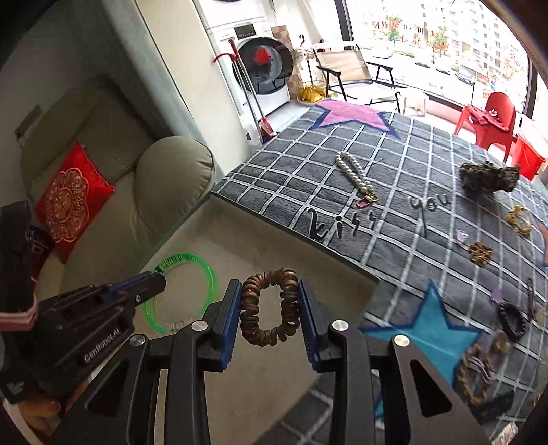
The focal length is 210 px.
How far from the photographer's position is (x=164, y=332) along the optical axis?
0.19 m

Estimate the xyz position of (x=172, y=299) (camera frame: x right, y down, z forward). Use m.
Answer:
(-0.106, 0.073, 0.208)

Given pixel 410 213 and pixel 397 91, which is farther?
pixel 397 91

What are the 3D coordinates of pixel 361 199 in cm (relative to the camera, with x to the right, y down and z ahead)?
(10.7, -3.9, 22.4)

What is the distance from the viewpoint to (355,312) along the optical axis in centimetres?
15.2

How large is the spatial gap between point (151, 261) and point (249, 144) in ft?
3.84

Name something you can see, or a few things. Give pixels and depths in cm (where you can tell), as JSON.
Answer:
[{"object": "fuzzy clip", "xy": [490, 176]}, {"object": "tray", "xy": [219, 219], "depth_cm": 24.8}, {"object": "coil band", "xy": [269, 308]}, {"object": "pearl strand", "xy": [353, 175]}, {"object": "cushion", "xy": [70, 202]}]

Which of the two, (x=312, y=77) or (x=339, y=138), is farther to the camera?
(x=312, y=77)

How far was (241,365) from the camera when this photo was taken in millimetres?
155

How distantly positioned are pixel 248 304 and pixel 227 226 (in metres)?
0.14

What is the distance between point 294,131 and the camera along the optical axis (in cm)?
34.2

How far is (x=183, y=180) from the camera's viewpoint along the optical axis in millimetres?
465

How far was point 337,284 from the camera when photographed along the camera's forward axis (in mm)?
166

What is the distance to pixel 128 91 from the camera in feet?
2.03

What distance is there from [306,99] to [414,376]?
2.06 meters

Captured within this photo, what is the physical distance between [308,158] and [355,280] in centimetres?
20.2

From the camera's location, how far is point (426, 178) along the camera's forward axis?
0.22m

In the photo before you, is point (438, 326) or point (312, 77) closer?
point (438, 326)
